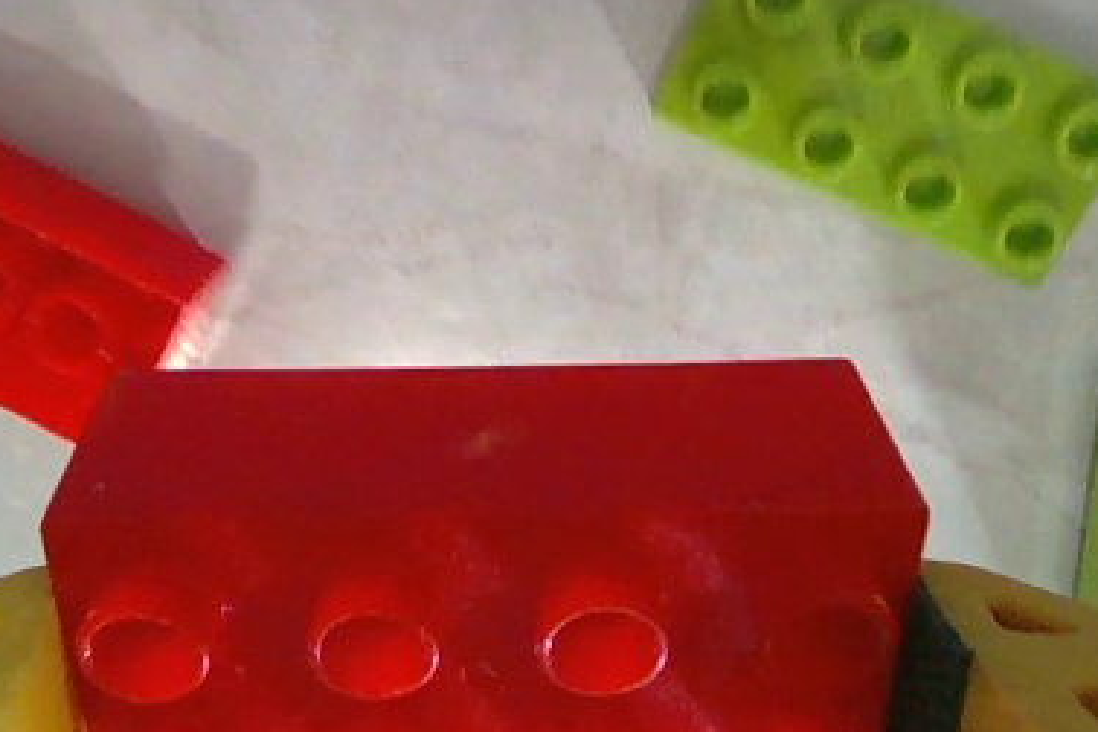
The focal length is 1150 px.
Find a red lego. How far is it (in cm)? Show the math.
Location: (379, 596)
Endpoints: (60, 609), (908, 596)
Apparent size = √((908 − 60)² + (609 − 596)²) = 848 px
Physical size ≈ 6.1 cm
Depth = focal length × physical size ÷ apparent size = 1150 × 6.1 ÷ 848 = 8.3 cm
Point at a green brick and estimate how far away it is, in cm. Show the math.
Location: (823, 71)
Endpoints: (695, 12), (1095, 193)
Apparent size = √((1095 − 695)² + (193 − 12)²) = 439 px
Physical size ≈ 6.3 cm
Depth = focal length × physical size ÷ apparent size = 1150 × 6.3 ÷ 439 = 16.5 cm
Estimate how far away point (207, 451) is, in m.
0.086
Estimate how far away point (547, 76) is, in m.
0.176
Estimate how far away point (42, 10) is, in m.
0.180
